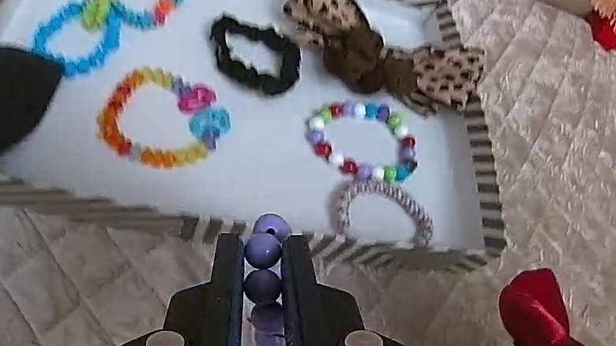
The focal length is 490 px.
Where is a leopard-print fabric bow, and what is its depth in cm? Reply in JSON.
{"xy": [384, 50], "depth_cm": 32.6}
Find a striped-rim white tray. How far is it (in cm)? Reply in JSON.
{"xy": [76, 199], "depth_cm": 21.6}
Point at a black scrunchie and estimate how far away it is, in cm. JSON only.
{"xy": [253, 54], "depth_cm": 32.9}
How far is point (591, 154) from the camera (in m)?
0.37
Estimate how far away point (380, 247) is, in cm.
23.5
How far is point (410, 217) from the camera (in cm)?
28.7
